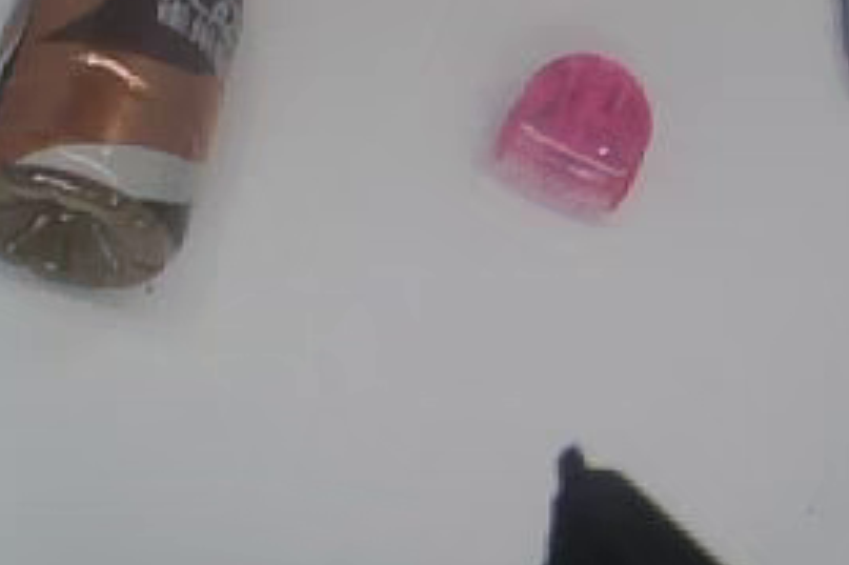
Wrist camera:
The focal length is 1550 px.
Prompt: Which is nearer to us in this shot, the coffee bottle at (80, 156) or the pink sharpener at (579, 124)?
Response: the coffee bottle

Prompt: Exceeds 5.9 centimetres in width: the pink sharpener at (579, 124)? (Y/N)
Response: N

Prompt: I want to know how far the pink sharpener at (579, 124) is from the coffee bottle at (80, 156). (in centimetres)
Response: 14.5 centimetres

